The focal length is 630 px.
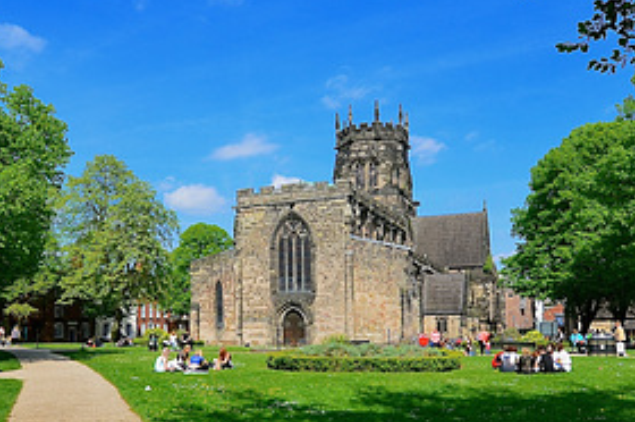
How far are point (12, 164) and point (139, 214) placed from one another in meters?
21.3

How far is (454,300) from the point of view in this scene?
59.5 meters

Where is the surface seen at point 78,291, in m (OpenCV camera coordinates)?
(-16.85, 5.78, 43.59)

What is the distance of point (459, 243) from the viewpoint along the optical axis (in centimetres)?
7411

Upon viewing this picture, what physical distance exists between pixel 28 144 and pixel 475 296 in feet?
169

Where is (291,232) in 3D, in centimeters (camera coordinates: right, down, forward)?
(-197, 175, 4619)

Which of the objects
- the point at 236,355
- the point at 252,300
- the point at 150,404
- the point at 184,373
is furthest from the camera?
the point at 252,300

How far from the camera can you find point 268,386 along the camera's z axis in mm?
17615

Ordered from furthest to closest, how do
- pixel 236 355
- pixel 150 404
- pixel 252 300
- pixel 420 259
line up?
pixel 420 259, pixel 252 300, pixel 236 355, pixel 150 404

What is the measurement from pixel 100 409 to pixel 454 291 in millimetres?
50339

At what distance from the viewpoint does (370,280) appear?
4438cm

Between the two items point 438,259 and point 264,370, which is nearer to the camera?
point 264,370

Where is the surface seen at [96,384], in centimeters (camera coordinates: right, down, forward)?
(-658, 519, 1817)

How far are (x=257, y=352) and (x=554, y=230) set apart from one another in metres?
21.7

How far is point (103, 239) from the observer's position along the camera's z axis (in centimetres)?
4392

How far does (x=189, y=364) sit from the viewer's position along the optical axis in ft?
76.3

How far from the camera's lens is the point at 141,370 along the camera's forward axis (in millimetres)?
22510

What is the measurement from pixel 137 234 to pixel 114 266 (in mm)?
2871

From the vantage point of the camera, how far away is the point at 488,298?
6875cm

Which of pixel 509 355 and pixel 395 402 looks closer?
pixel 395 402

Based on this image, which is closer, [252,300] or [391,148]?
[252,300]

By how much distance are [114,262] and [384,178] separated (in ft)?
106

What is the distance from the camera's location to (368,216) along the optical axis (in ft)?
167
